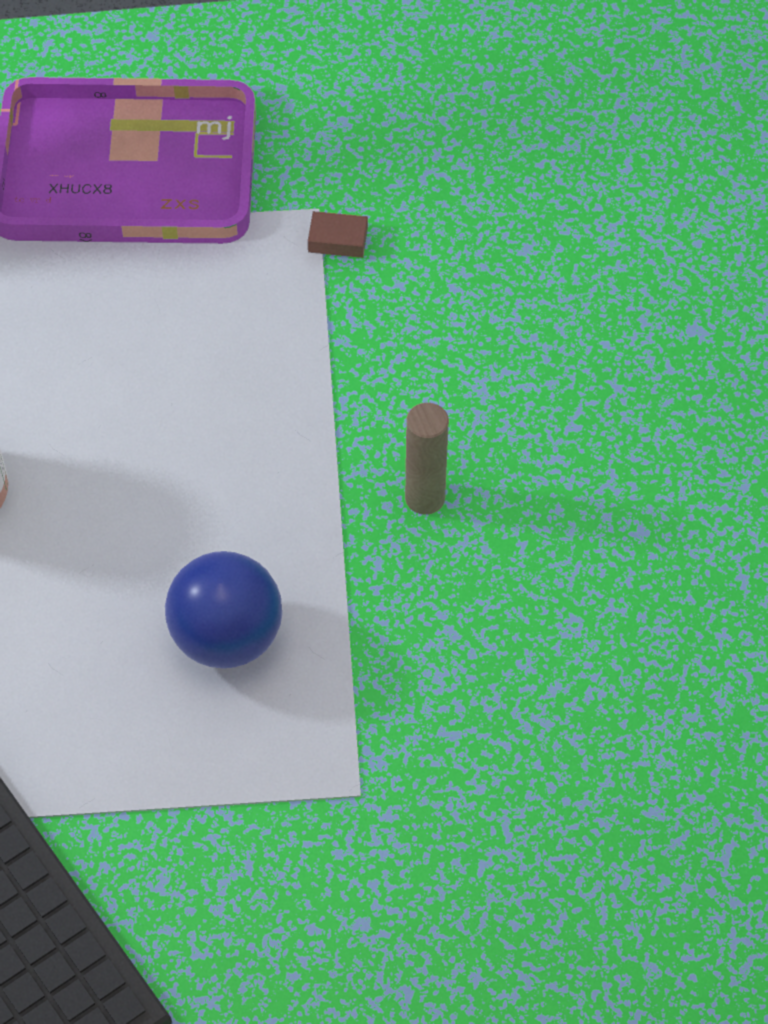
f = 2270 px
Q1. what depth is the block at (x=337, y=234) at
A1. Approximately 146 centimeters.

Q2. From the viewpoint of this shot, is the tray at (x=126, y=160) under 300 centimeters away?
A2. Yes.

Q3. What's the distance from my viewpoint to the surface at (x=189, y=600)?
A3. Approximately 126 centimeters.

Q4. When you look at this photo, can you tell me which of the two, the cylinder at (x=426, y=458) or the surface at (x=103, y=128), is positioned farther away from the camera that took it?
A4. The surface at (x=103, y=128).

